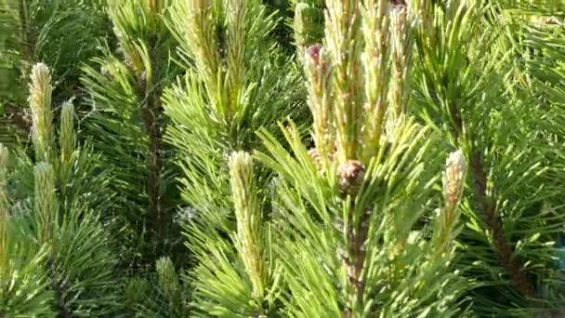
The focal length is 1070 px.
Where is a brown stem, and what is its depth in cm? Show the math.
Pixel: (154, 145)
Opposite edges: (151, 41), (158, 236)
Apparent size = √((158 - 151)² + (236 - 41)²) = 195 px
True size ≈ 16.5 cm
Distance from the camera = focal length · true size / apparent size = 1070 · 16.5 / 195 = 90.5 cm
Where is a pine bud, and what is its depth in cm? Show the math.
Pixel: (248, 218)
Opposite edges: (239, 152), (261, 300)
Apparent size = √((261 - 239)² + (300 - 152)²) = 150 px
True size ≈ 9.5 cm
Distance from the camera = focal length · true size / apparent size = 1070 · 9.5 / 150 = 67.8 cm
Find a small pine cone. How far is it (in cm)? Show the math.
Pixel: (350, 177)
Opposite edges: (346, 193), (355, 160)
Apparent size = √((355 - 346)² + (193 - 160)²) = 34 px
True size ≈ 1.9 cm
Distance from the camera = focal length · true size / apparent size = 1070 · 1.9 / 34 = 59.8 cm
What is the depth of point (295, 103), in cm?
83.3
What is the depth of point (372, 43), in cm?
58.3
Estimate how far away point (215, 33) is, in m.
0.771
